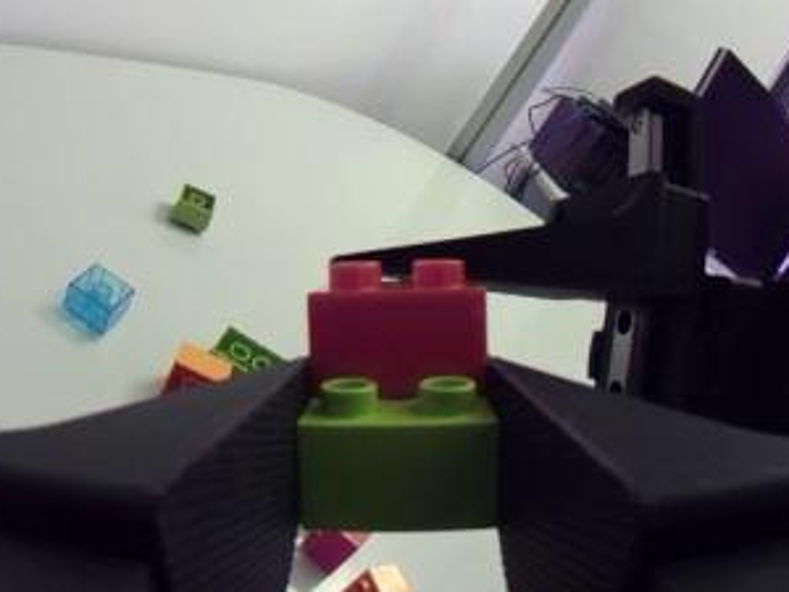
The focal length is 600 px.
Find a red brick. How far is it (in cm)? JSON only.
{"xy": [401, 324], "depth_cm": 10.7}
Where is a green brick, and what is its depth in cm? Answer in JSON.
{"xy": [398, 459], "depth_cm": 9.2}
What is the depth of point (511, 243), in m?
0.136
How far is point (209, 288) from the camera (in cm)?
42.0
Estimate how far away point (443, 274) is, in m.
0.113
